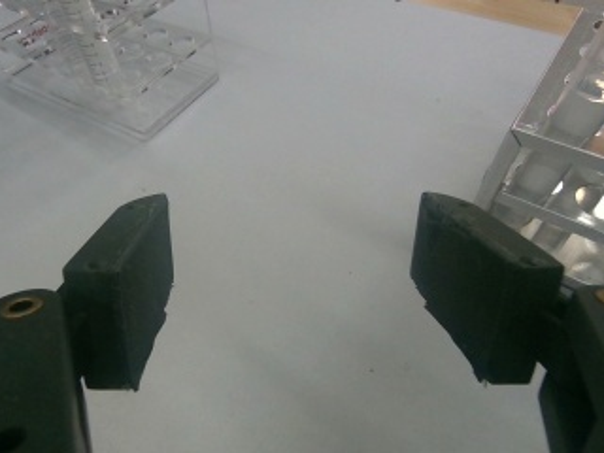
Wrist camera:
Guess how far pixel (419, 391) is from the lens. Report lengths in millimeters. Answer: roughly 167 millimeters
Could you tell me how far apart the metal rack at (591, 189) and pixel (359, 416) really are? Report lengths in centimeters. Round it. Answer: roughly 12 centimeters
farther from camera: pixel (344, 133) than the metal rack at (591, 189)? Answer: yes
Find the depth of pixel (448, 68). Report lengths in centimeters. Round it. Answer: roughly 30 centimeters
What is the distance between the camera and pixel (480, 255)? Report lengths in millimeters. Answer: roughly 82 millimeters
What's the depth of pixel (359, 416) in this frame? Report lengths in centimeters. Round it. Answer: roughly 16 centimeters
